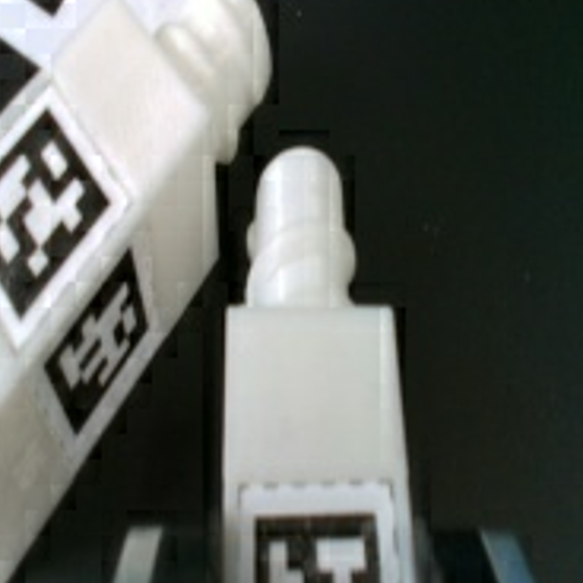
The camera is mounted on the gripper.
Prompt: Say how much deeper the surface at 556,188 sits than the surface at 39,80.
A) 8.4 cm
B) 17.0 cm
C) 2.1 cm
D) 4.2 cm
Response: D

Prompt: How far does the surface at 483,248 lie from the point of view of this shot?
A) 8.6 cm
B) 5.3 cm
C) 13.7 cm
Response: C

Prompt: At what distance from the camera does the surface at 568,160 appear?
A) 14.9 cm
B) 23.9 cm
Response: A

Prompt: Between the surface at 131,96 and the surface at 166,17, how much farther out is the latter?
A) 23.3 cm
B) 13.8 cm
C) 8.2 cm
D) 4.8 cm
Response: D

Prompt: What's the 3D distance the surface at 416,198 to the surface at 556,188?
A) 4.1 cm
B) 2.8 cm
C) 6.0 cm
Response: A

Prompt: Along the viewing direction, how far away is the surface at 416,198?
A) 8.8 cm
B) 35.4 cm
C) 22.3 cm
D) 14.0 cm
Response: D

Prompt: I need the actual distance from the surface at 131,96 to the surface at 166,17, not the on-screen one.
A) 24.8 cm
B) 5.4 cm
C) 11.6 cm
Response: B

